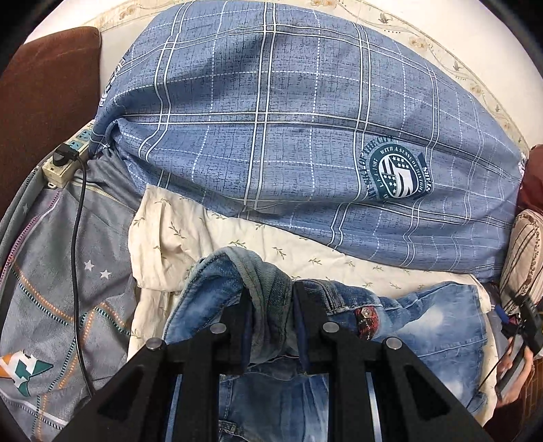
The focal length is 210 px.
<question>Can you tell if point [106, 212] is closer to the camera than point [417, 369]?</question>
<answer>No</answer>
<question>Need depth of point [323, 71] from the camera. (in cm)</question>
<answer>25.6 centimeters</answer>
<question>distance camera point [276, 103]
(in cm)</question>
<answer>28.7 centimeters</answer>
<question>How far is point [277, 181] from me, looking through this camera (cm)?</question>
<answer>27.6 centimeters</answer>
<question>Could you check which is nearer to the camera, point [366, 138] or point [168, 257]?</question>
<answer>Point [168, 257]</answer>
